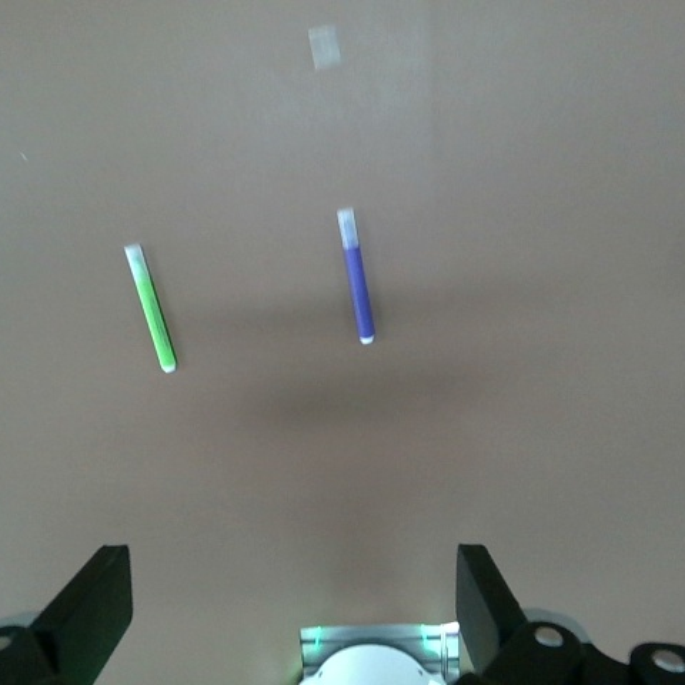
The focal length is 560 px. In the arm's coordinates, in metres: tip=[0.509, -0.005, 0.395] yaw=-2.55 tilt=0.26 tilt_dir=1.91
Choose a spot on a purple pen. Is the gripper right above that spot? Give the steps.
Purple pen: pixel (358, 277)
Spot straight below the gripper: (345, 274)
Offset right in the picture ≈ 0.013 m
Offset up in the picture ≈ -0.003 m
Picture right, in the arm's axes = (cos(yaw), sin(yaw)) = (cos(-2.55), sin(-2.55)) = (-0.830, -0.558)
Picture up, in the arm's axes = (-sin(yaw), cos(yaw)) = (0.558, -0.830)
Move = offset right * picture right + offset up * picture up = 0.013 * (-0.830, -0.558) + (-0.003) * (0.558, -0.830) = (-0.012, -0.005) m
Goal = tip + move = (0.509, -0.005) + (-0.012, -0.005) = (0.497, -0.010) m
Distance to move = sqrt((-0.012)^2 + (-0.005)^2) = 0.013 m
Lined up (within 0.02 m)? 0.013 < 0.02, so yes
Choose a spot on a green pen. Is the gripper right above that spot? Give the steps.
Green pen: pixel (150, 307)
Spot straight below the gripper: (345, 274)
Offset right in the picture ≈ -0.196 m
Offset up in the picture ≈ -0.030 m
Picture right, in the arm's axes = (cos(yaw), sin(yaw)) = (cos(-2.55), sin(-2.55)) = (-0.830, -0.558)
Picture up, in the arm's axes = (-sin(yaw), cos(yaw)) = (0.558, -0.830)
Move = offset right * picture right + offset up * picture up = -0.196 * (-0.830, -0.558) + (-0.030) * (0.558, -0.830) = (0.146, 0.134) m
Goal = tip + move = (0.509, -0.005) + (0.146, 0.134) = (0.655, 0.129) m
Distance to move = sqrt(0.146^2 + 0.134^2) = 0.198 m
Lined up (within 0.02 m)? 0.198 >= 0.02, so no
